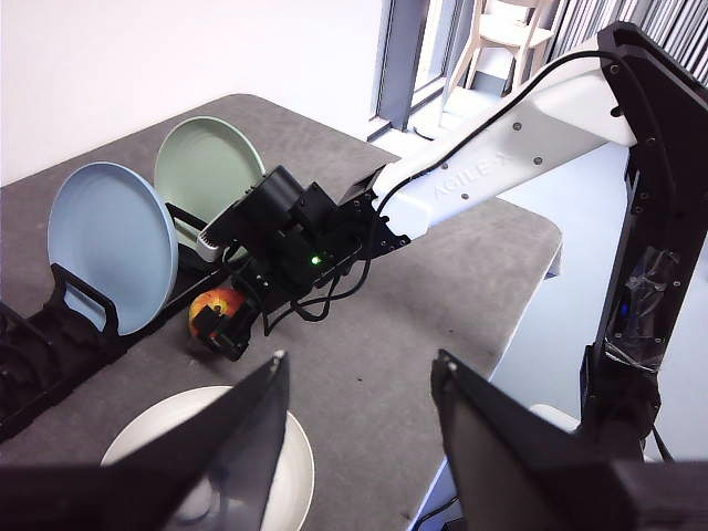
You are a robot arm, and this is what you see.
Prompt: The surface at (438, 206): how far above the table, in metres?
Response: 0.258

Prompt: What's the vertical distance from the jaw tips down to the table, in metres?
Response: 0.397

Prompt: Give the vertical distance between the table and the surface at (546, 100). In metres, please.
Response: 0.366

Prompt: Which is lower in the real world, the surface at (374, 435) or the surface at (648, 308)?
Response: surface at (374, 435)

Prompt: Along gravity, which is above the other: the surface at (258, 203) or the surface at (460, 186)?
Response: surface at (460, 186)

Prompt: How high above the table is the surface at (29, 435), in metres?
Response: 0.000

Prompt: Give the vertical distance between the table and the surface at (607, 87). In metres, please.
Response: 0.383

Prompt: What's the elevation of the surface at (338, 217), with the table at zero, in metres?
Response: 0.221

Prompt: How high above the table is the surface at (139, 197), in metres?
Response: 0.151

